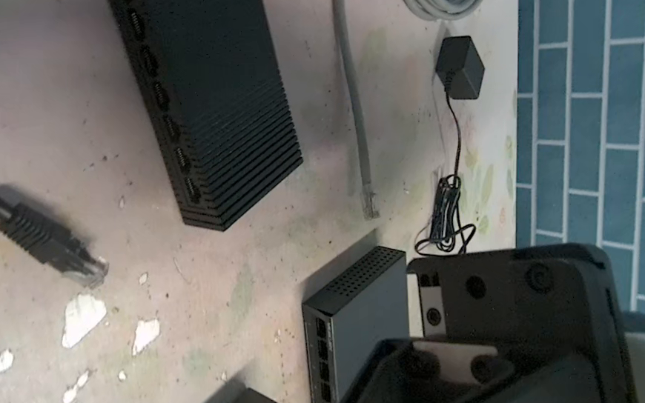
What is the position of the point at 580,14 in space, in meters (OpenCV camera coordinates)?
(0.320, -0.223, 0.652)

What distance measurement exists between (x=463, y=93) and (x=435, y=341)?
373mm

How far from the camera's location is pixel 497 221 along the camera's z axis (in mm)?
705

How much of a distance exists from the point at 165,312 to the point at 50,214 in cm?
7.8

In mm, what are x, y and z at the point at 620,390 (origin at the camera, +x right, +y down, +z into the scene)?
(73, 43, 141)

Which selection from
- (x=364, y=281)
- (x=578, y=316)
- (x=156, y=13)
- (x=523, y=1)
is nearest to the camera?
(x=578, y=316)

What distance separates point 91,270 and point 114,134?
0.174 feet

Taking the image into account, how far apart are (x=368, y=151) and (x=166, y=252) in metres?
0.196

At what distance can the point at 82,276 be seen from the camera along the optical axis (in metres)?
0.200

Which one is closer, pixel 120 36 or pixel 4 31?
pixel 4 31

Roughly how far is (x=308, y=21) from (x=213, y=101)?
11.7 cm

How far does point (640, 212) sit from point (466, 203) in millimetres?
254

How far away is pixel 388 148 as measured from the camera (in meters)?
0.414

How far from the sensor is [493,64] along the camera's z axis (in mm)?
620

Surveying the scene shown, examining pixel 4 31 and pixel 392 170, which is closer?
pixel 4 31

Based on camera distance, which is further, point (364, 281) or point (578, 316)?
point (364, 281)

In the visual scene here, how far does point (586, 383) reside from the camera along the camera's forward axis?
13.8 centimetres

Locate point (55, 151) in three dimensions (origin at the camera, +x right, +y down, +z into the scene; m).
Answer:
(-0.105, -0.018, 0.183)

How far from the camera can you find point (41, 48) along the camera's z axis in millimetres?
171

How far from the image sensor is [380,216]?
41.5 cm

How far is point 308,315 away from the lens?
33.6cm

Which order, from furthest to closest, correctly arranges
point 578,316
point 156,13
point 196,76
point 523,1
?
1. point 523,1
2. point 196,76
3. point 156,13
4. point 578,316

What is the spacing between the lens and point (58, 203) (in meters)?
0.188
